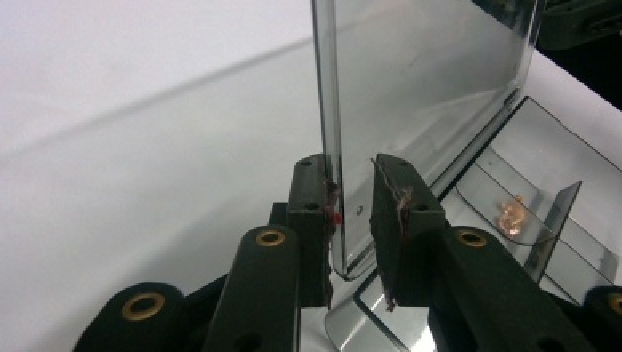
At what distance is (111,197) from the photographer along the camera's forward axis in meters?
0.15

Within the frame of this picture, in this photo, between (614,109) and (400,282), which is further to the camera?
(614,109)

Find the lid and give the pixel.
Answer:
[426, 77]

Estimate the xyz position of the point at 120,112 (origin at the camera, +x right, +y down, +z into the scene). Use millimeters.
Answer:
(-94, -31, 172)

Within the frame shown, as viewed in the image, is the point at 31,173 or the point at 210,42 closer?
the point at 31,173

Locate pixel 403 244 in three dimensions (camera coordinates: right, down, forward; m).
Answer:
(0.020, 0.015, 0.075)

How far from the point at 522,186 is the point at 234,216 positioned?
189mm

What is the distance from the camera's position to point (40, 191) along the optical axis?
0.14 m

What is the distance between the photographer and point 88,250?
13.6 centimetres

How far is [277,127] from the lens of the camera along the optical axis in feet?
0.64

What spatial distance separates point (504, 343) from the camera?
0.152 feet

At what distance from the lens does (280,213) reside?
0.296 ft

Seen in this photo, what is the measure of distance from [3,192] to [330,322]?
0.462 ft

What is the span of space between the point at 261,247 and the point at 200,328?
0.02m

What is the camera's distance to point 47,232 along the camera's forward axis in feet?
0.44

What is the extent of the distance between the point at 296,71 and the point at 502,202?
15.5 centimetres

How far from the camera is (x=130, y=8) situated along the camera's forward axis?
214 mm

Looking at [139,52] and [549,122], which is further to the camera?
[549,122]
